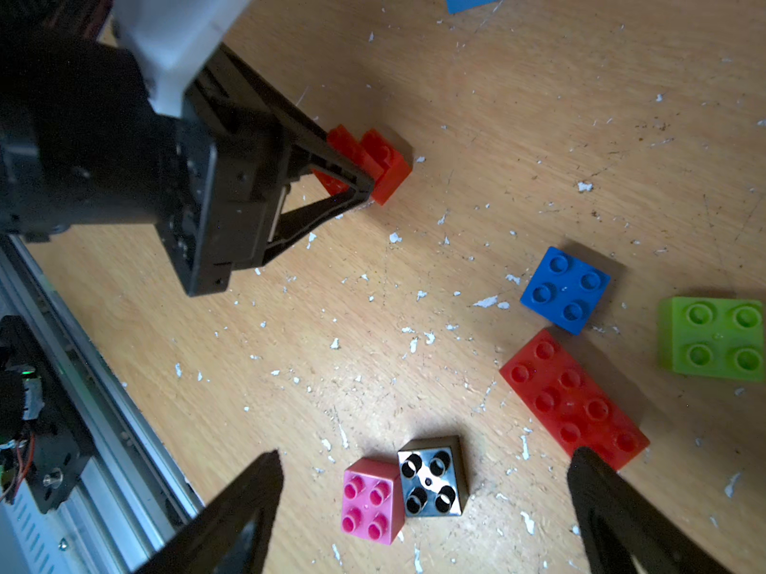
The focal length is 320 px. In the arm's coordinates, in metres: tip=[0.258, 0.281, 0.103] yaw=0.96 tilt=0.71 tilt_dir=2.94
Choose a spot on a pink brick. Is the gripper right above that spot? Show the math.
Pink brick: pixel (373, 500)
Spot straight below the gripper: (471, 409)
Error right in the image ~ -0.051 m
Error up in the image ~ -0.044 m
Image right, in the arm's axes = (cos(yaw), sin(yaw)) = (cos(0.96), sin(0.96)) = (0.574, 0.819)
Image up, in the arm's axes = (-sin(yaw), cos(yaw)) = (-0.819, 0.574)
Move = error right * image right + error up * image up = -0.051 * (0.574, 0.819) + (-0.044) * (-0.819, 0.574) = (0.007, -0.067) m
New position = tip + move = (0.258, 0.281) + (0.007, -0.067) = (0.265, 0.214) m
Length of the move = sqrt(0.007**2 + (-0.067)**2) = 0.067 m
Lined up (within 0.02 m)? 0.067 >= 0.02, so no
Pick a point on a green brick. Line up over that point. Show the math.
Green brick: pixel (715, 337)
Spot straight below the gripper: (471, 409)
Error right in the image ~ 0.109 m
Error up in the image ~ 0.037 m
Image right, in the arm's axes = (cos(yaw), sin(yaw)) = (cos(0.96), sin(0.96)) = (0.574, 0.819)
Image up, in the arm's axes = (-sin(yaw), cos(yaw)) = (-0.819, 0.574)
Move = error right * image right + error up * image up = 0.109 * (0.574, 0.819) + 0.037 * (-0.819, 0.574) = (0.032, 0.111) m
New position = tip + move = (0.258, 0.281) + (0.032, 0.111) = (0.290, 0.392) m
Length of the move = sqrt(0.032**2 + 0.111**2) = 0.116 m
Lined up already (within 0.02 m)? 0.116 >= 0.02, so no
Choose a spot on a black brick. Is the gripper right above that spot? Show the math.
Black brick: pixel (432, 481)
Spot straight below the gripper: (471, 409)
Error right in the image ~ -0.018 m
Error up in the image ~ -0.032 m
Image right, in the arm's axes = (cos(yaw), sin(yaw)) = (cos(0.96), sin(0.96)) = (0.574, 0.819)
Image up, in the arm's axes = (-sin(yaw), cos(yaw)) = (-0.819, 0.574)
Move = error right * image right + error up * image up = -0.018 * (0.574, 0.819) + (-0.032) * (-0.819, 0.574) = (0.016, -0.033) m
New position = tip + move = (0.258, 0.281) + (0.016, -0.033) = (0.274, 0.248) m
Length of the move = sqrt(0.016**2 + (-0.033)**2) = 0.037 m
Lined up (within 0.02 m)? 0.037 >= 0.02, so no
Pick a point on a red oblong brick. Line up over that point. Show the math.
Red oblong brick: pixel (573, 397)
Spot straight below the gripper: (471, 409)
Error right in the image ~ 0.052 m
Error up in the image ~ 0.011 m
Image right, in the arm's axes = (cos(yaw), sin(yaw)) = (cos(0.96), sin(0.96)) = (0.574, 0.819)
Image up, in the arm's axes = (-sin(yaw), cos(yaw)) = (-0.819, 0.574)
Move = error right * image right + error up * image up = 0.052 * (0.574, 0.819) + 0.011 * (-0.819, 0.574) = (0.021, 0.049) m
New position = tip + move = (0.258, 0.281) + (0.021, 0.049) = (0.279, 0.330) m
Length of the move = sqrt(0.021**2 + 0.049**2) = 0.053 m
Lined up already (within 0.02 m)? 0.053 >= 0.02, so no
